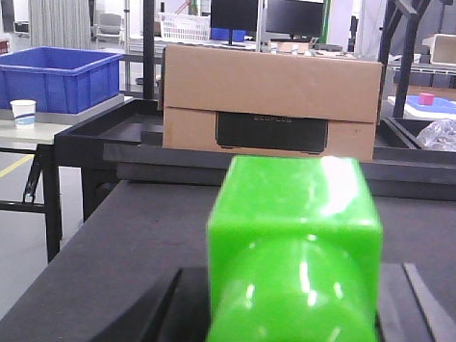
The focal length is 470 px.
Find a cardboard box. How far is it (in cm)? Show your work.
Position in the image: (231, 100)
Opposite edges: (164, 95), (377, 112)
Size in the image = sqrt((377 - 164)^2 + (112 - 95)^2) = 214 px
Real size ≈ 44.3 cm
Distance = focal length * real size / size in the image = 470 * 44.3 / 214 = 97.3 cm
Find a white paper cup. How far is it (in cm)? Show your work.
Position in the image: (23, 109)
Opposite edges: (23, 99), (23, 128)
Size in the image = 128 - 99 = 29 px
Real size ≈ 8.6 cm
Distance = focal length * real size / size in the image = 470 * 8.6 / 29 = 139.4 cm
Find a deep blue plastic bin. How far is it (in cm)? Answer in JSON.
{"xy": [66, 80], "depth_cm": 149.3}
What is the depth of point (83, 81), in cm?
154.7
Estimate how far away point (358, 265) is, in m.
0.086
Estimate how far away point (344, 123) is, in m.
1.023
